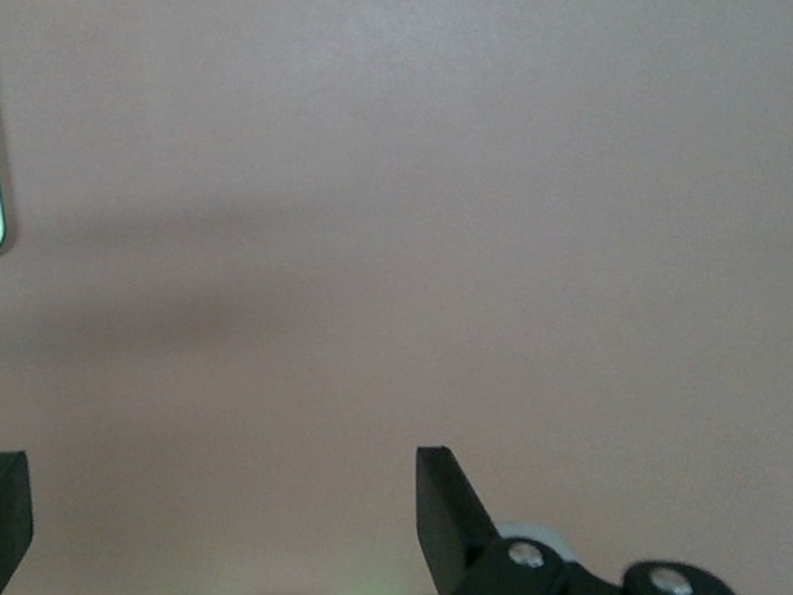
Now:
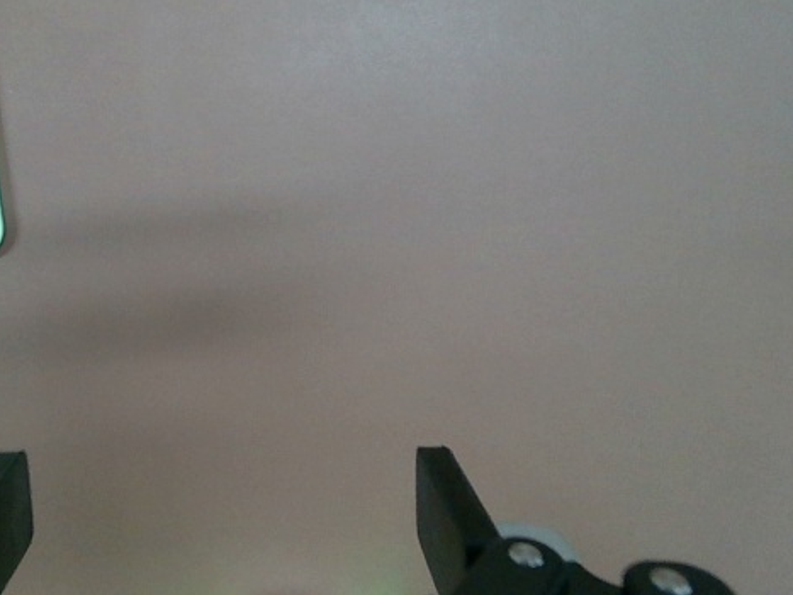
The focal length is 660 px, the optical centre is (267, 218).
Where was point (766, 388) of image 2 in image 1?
[766, 389]
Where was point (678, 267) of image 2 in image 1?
[678, 268]
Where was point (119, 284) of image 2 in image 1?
[119, 284]
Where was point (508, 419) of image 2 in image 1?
[508, 419]
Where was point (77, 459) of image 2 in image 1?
[76, 459]
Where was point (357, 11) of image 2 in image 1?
[358, 11]
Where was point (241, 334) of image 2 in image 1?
[242, 334]
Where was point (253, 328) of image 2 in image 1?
[253, 329]
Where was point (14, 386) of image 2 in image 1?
[13, 386]
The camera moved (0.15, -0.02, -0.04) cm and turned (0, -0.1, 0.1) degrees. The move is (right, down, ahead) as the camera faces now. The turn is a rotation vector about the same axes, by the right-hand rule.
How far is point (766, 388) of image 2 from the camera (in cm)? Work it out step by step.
Same point in image 1: (766, 389)
Lens distortion: small
Without the rotation = (766, 389) rotated by (0, 0.1, -0.1) degrees = (768, 388)
Parallax in x = 768 − 766 = 2 px, too small to triangulate
Estimated depth ≈ 64.4 cm
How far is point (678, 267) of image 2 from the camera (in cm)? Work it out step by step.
Same point in image 1: (678, 268)
Lens distortion: small
Without the rotation = (678, 268) rotated by (0, 0.1, -0.1) degrees = (680, 267)
Parallax in x = 680 − 678 = 2 px, too small to triangulate
Estimated depth ≈ 62.7 cm
